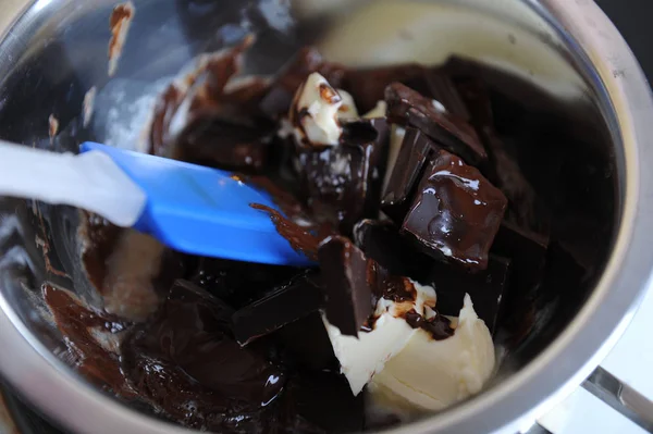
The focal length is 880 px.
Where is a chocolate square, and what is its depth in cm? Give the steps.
Location: (455, 212)
Opposite edges: (443, 150), (467, 268)
Size in the image = √((467 - 443)² + (268 - 150)²) = 120 px
Real size ≈ 3.2 cm
Distance from the camera = focal length · real size / size in the image = 880 · 3.2 / 120 = 23.5 cm
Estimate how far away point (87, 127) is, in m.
0.262
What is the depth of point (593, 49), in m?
0.231
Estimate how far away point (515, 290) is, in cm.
25.3
